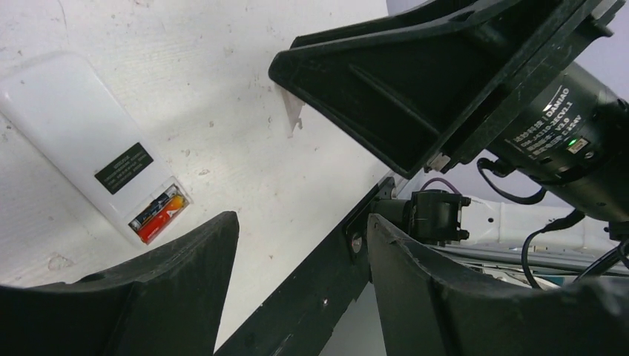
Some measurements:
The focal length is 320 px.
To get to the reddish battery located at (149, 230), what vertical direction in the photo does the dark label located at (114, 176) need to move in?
Down

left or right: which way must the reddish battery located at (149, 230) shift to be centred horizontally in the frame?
Right

